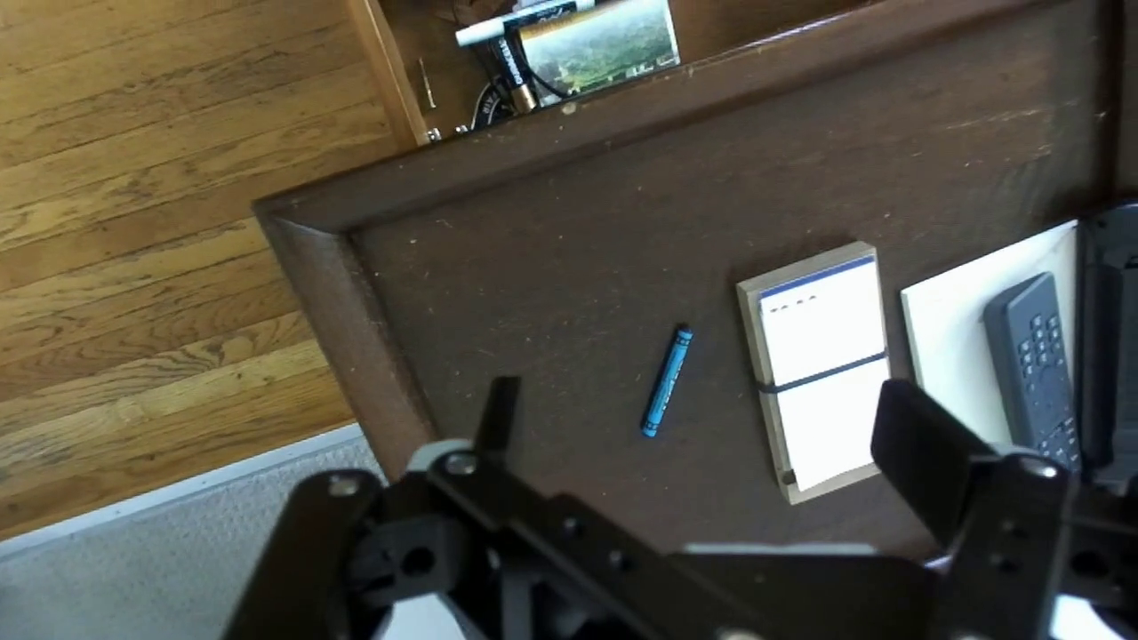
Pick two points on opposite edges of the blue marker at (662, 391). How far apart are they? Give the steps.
Real size ≈ 7.9 cm
Opposite edges: (646, 436), (687, 324)
Apparent size = sqrt((687 - 646)^2 + (436 - 324)^2) = 119 px
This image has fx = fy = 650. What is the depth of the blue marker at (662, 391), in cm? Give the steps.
Depth = focal length * real size / apparent size = 650 * 7.9 / 119 = 43.2 cm
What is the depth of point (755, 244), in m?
0.39
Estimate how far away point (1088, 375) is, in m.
0.43
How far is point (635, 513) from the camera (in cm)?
44.7
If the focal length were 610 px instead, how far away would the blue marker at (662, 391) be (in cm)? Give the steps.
Depth = focal length * real size / apparent size = 610 * 7.9 / 119 = 40.5 cm
